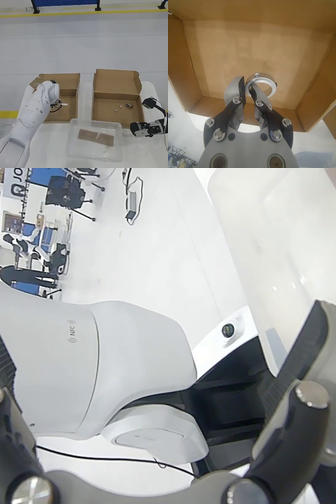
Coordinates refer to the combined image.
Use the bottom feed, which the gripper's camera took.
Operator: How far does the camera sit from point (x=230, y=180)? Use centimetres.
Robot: 40.8
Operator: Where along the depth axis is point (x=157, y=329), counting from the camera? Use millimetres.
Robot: 524
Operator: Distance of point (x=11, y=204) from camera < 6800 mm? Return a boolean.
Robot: true
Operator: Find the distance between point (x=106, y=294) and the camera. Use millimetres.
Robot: 2865
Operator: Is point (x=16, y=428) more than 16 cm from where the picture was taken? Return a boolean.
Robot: false
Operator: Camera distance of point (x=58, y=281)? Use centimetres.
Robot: 391.3
